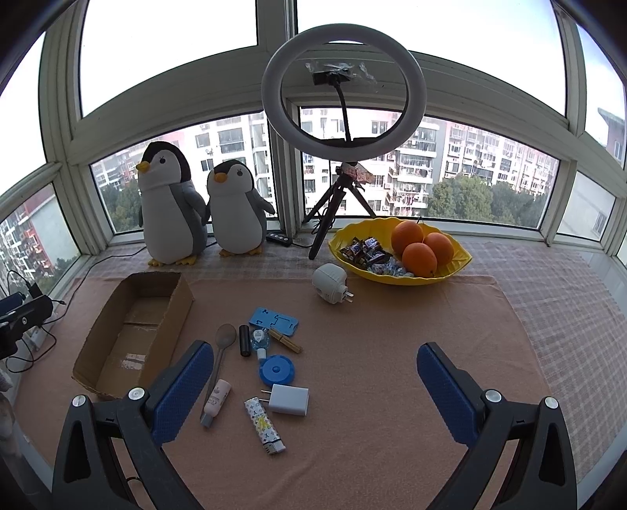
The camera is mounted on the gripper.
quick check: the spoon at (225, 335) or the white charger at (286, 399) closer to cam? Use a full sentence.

For the spoon at (225, 335) versus the white charger at (286, 399), closer to the camera is the white charger.

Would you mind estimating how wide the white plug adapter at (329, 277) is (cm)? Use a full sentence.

The width of the white plug adapter at (329, 277) is 5.1 centimeters.

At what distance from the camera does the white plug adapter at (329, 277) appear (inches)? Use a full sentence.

The z-distance from the camera to the white plug adapter at (329, 277) is 15.7 inches.

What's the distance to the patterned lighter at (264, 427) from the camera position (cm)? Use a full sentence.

The camera is separated from the patterned lighter at (264, 427) by 25.1 centimeters.

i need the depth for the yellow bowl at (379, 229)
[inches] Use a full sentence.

From where the picture was taken, the yellow bowl at (379, 229) is about 21.4 inches away.

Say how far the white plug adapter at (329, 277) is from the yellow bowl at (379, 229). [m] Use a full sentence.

The real-world distance between the white plug adapter at (329, 277) and the yellow bowl at (379, 229) is approximately 0.220 meters.

